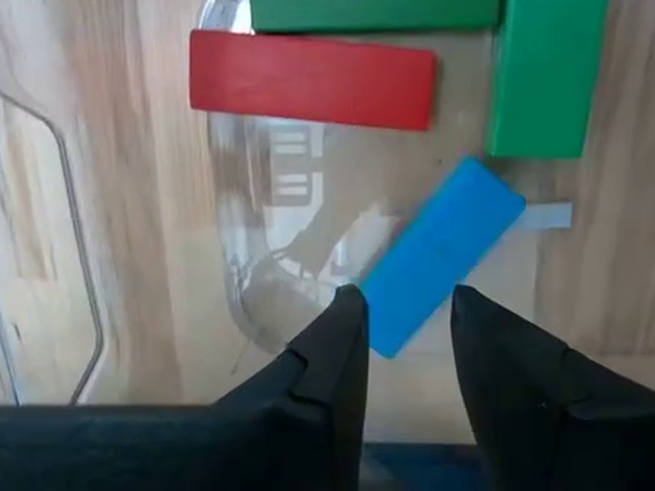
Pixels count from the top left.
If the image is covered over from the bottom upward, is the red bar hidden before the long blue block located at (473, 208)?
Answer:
No
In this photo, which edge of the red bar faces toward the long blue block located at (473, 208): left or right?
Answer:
Right
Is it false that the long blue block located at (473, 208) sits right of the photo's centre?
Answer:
No
